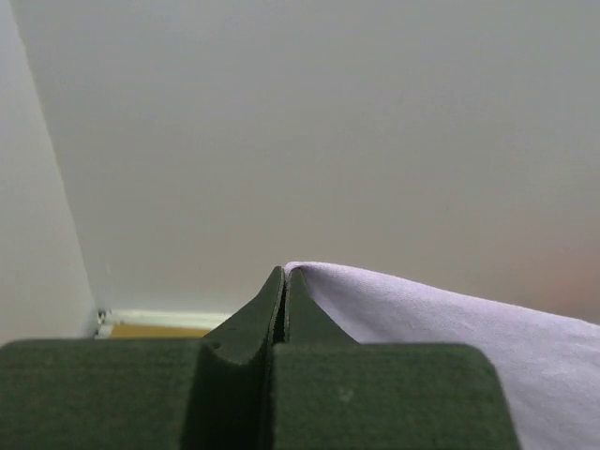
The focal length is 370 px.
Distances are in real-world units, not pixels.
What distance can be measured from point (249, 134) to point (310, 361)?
56.1 cm

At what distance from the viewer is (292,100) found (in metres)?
0.539

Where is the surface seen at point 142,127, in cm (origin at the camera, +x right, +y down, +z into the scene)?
(-24.0, -15.3, 54.9)

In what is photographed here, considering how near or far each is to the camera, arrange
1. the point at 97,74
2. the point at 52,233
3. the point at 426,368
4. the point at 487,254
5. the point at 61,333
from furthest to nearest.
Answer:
the point at 487,254
the point at 61,333
the point at 52,233
the point at 97,74
the point at 426,368

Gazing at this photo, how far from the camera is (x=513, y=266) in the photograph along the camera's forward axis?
75.7 centimetres

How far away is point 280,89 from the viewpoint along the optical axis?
529mm

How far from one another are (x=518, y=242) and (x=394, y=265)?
24.8 cm

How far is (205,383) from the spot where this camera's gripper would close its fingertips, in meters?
0.110

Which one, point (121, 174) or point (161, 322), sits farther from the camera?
point (161, 322)

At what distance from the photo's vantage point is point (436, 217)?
2.208 ft

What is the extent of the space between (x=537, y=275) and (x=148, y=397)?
91.0 cm

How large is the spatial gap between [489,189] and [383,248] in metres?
0.215

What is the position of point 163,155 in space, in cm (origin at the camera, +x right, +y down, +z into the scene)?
(-21.8, -11.7, 57.5)

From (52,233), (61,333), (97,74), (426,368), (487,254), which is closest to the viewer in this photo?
(426,368)

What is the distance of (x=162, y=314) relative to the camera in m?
0.767

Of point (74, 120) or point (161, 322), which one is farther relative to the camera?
point (161, 322)

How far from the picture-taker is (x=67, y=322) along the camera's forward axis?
2.049ft

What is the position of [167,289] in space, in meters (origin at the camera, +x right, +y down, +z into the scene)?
(-0.272, 0.120, 0.736)

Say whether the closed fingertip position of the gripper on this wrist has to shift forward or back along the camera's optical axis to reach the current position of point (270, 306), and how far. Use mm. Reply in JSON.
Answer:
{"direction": "back", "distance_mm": 48}

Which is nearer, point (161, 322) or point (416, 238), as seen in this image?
point (416, 238)

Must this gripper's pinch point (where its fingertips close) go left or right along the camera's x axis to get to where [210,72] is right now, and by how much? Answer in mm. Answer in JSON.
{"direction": "left", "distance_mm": 122}

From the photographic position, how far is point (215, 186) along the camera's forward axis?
0.612m

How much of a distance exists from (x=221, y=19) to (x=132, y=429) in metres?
0.540

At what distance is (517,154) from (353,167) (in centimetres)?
27.5

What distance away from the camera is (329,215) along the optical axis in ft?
2.155

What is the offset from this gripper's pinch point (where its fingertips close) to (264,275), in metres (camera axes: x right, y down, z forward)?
(-0.068, 0.072, 0.582)

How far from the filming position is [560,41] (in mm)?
512
